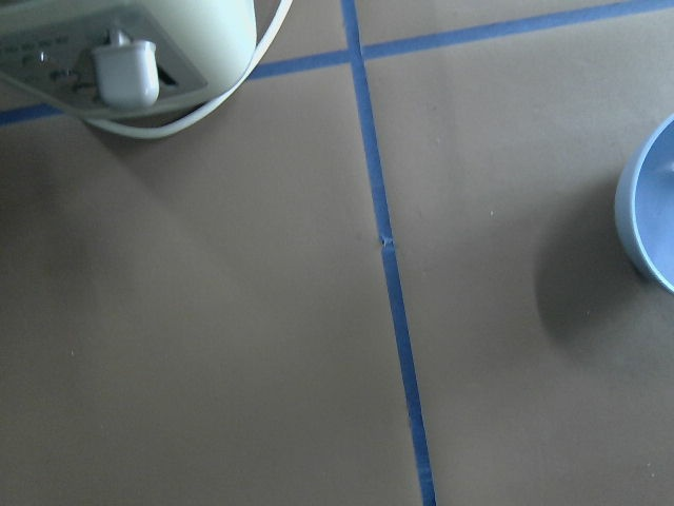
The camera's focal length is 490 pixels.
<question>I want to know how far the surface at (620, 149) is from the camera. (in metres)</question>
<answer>Around 0.354 meters</answer>
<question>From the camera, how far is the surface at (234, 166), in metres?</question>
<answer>Around 0.357 meters</answer>
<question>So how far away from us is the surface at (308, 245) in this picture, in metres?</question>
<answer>Around 0.357 meters</answer>
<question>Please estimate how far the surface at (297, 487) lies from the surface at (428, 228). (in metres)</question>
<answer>Around 0.211 meters</answer>
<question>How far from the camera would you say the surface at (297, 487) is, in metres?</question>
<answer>Around 0.356 meters</answer>
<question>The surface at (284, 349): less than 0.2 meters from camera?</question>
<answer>No</answer>
